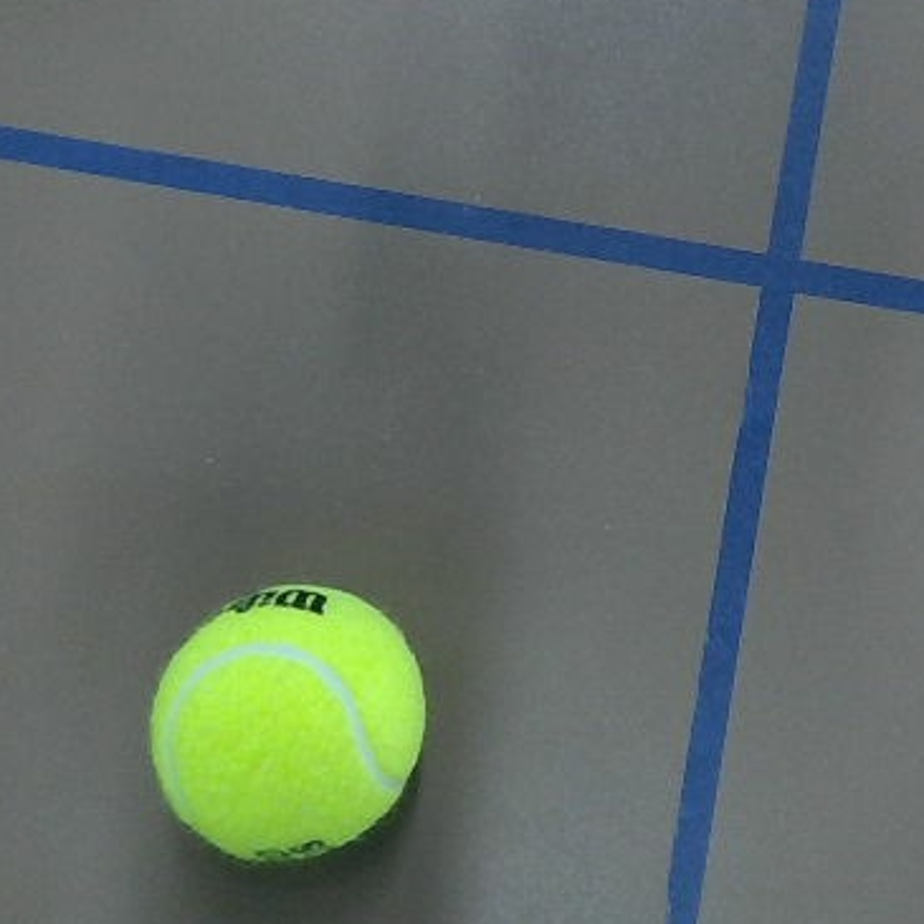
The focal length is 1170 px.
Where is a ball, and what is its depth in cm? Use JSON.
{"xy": [287, 712], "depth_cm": 28.0}
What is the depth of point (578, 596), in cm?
34.3
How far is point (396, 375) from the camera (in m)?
0.349
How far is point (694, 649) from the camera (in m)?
0.342
